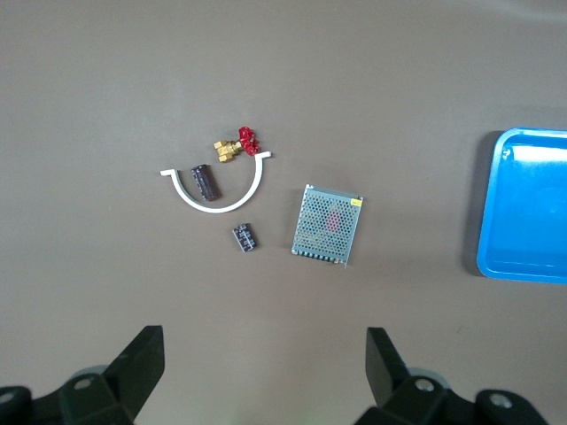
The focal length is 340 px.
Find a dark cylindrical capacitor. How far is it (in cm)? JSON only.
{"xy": [201, 173], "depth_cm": 60.3}
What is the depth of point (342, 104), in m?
0.61
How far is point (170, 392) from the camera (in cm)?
69.4
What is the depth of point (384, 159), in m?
0.62
